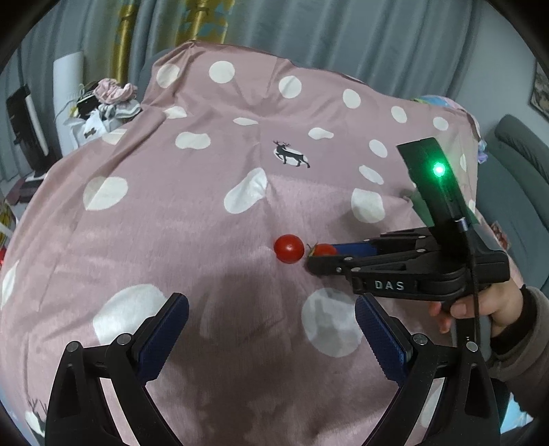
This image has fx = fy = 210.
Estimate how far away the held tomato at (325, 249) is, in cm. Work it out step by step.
Real size ≈ 2.5 cm
Endpoints: (312, 249), (336, 249)
Apparent size = 336 - 312 = 24 px
Distance = focal length × real size / apparent size = 210 × 2.5 / 24 = 21.9 cm
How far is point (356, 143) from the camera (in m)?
0.532
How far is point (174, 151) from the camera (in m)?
0.304
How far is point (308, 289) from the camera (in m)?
0.197
